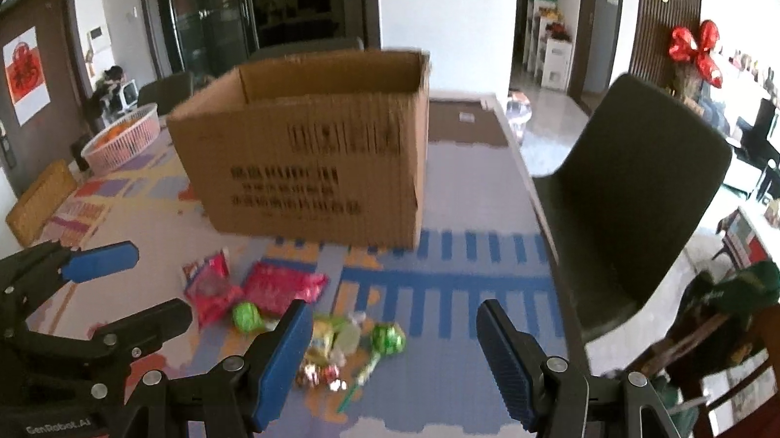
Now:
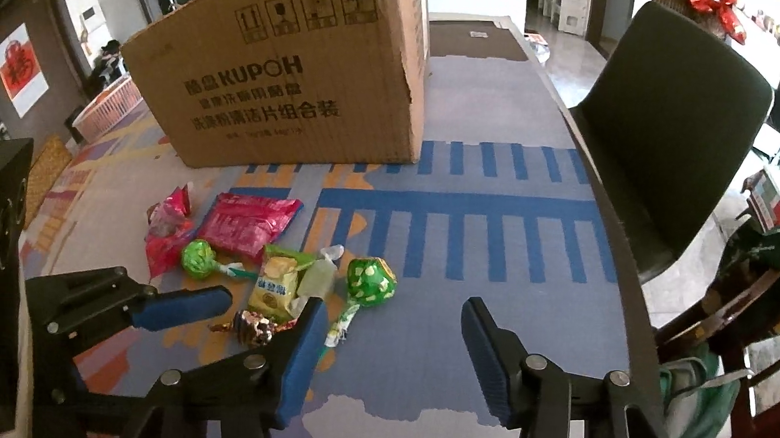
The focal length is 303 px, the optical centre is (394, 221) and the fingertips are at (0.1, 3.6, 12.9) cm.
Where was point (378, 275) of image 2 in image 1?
[395, 336]
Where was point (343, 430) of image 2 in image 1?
out of view
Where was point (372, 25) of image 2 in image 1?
[395, 156]
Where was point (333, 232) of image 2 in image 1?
[355, 302]
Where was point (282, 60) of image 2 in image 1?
[322, 169]
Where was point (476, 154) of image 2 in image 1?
[462, 241]
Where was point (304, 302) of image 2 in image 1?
[340, 353]
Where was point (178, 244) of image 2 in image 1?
[226, 304]
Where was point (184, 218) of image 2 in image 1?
[226, 281]
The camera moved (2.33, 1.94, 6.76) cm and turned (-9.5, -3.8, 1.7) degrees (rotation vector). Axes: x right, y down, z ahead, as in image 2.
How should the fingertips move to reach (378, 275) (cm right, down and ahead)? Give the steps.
Match in image 1: (395, 336)
Lens distortion: small
Without the rotation = (395, 336) rotated by (9.5, 3.8, -1.7) degrees = (417, 281)
Parallax in x = 417 − 378 = 39 px
Pixels from centre = 417 − 394 = 23 px
Depth = (focal length × move right − pixels from centre × move ahead) ÷ parallax = (303 × 2.33 − 23 × 6.76) ÷ 39 = (705.99 − 155.48) ÷ 39 = 550.51 ÷ 39 = 14.1 cm
Right of the camera = (x − centre x) × depth ÷ focal length = (378 − 394) × 14.1 ÷ 303 = -0.7 cm
Down from the camera = (y − centre y) × depth ÷ focal length = (275 − 221) × 14.1 ÷ 303 = 2.5 cm
Offset = (right, down, depth) − fingertips = (-0.7, 2.5, 14.1) − (0.1, 3.6, 12.9) = (-0.8, -1.1, 1.2) cm
Would closing now pinch that exact spot? maybe
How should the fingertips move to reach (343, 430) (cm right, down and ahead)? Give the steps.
Match in image 1: out of view, so can't triangulate
Depth by eye ≈ 11.4 cm
Right of the camera ≈ -2.4 cm
Down from the camera ≈ 9.6 cm
Offset = (right, down, depth) − fingertips = (-2.4, 9.6, 11.4) − (0.1, 3.6, 12.9) = (-2.5, 6.0, -1.5) cm
Would closing now pinch that exact spot? no
